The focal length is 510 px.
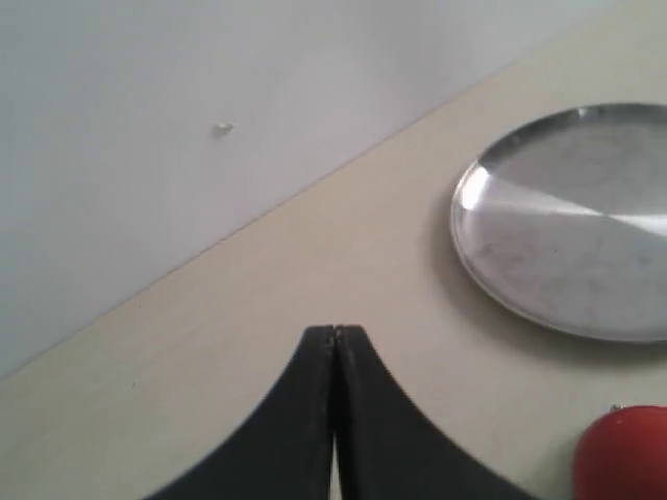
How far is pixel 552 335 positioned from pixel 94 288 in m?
0.450

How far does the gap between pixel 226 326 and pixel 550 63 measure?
1.571 feet

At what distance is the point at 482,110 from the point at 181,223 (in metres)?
0.364

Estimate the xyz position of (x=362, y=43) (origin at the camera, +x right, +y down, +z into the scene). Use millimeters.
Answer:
(30, -178, 499)

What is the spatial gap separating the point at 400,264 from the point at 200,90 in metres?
0.245

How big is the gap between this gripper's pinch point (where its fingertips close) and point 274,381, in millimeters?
363

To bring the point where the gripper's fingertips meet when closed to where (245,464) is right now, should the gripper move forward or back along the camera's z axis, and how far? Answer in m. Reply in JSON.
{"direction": "back", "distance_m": 0.054}

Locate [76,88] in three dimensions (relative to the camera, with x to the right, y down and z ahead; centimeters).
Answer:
(-19.9, -10.8, 40.4)

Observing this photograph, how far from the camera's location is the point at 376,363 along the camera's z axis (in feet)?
0.318

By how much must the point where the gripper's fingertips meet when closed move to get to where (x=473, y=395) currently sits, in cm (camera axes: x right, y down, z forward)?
(10.6, 9.6, 27.1)

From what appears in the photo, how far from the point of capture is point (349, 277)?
510 mm

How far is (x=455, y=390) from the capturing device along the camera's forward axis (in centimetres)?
39.9

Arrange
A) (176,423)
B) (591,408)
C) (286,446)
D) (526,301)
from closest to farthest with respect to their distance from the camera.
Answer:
(286,446), (591,408), (526,301), (176,423)

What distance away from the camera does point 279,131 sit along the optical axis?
525 mm

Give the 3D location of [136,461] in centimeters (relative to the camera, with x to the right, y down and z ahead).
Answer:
(-17.2, 20.7, 45.6)

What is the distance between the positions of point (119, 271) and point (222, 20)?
28.7 centimetres

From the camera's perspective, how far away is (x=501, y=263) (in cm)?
44.9

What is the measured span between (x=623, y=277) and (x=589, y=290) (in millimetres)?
27

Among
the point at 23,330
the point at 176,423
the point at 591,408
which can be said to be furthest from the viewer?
the point at 23,330

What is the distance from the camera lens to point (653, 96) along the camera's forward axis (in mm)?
520

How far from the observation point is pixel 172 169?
495mm

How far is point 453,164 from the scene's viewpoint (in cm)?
56.3

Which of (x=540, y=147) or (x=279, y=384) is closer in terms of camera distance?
(x=279, y=384)

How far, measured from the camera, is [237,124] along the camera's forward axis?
1.625 ft

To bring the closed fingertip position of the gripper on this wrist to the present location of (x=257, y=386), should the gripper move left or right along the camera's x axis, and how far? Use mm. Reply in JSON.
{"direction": "left", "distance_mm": 68}

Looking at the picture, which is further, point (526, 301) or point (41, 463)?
point (41, 463)

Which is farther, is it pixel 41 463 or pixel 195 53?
pixel 41 463
